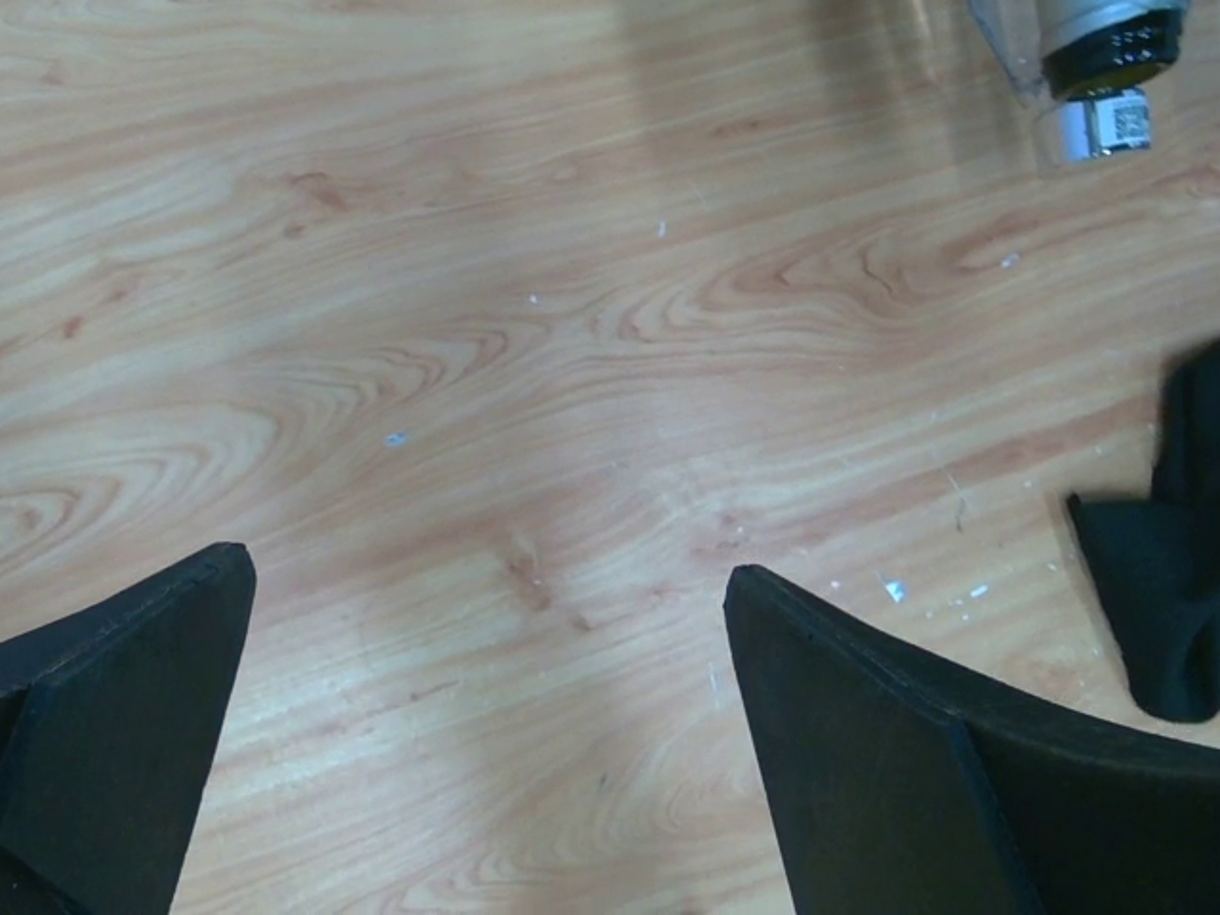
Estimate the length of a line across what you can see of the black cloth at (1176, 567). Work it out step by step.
Real size ≈ 16.1 cm
Endpoints: (1176, 368), (1176, 719)
Size in pixels = 719 − 368 = 351 px
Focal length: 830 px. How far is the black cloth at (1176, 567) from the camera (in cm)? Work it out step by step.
Distance from the camera = focal length × real size ÷ size in pixels = 830 × 16.1 ÷ 351 = 38.1 cm
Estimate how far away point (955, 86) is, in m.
0.370
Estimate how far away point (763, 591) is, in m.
0.128
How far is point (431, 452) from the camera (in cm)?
34.4
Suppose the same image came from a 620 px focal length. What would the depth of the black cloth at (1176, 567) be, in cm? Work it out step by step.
Distance from the camera = focal length × real size ÷ size in pixels = 620 × 16.1 ÷ 351 = 28.4 cm
